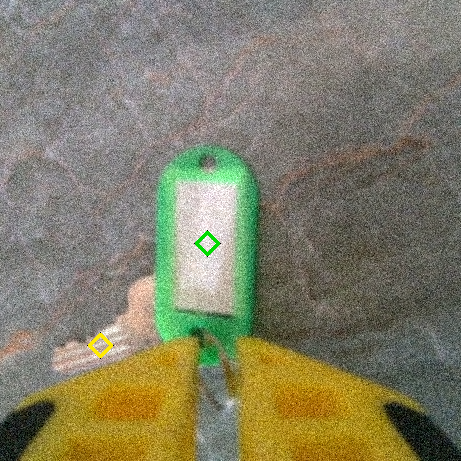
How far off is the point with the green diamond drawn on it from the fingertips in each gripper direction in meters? Left 0.003 m; up 0.023 m; forward 0.010 m.
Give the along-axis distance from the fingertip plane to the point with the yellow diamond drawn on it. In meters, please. 0.014 m.
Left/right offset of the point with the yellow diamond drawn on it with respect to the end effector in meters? Left 0.031 m.
